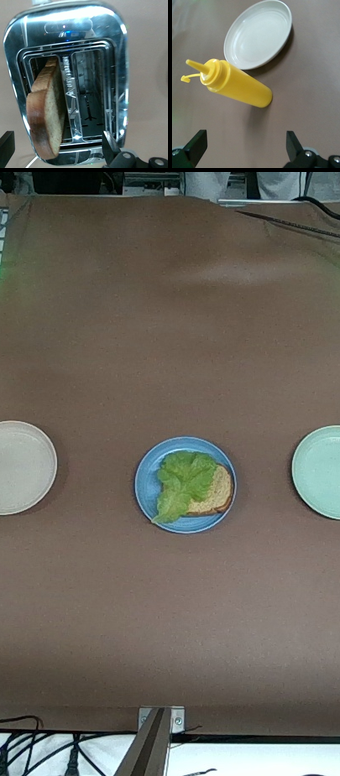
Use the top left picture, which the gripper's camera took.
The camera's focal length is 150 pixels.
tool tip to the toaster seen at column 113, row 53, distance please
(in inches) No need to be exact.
4
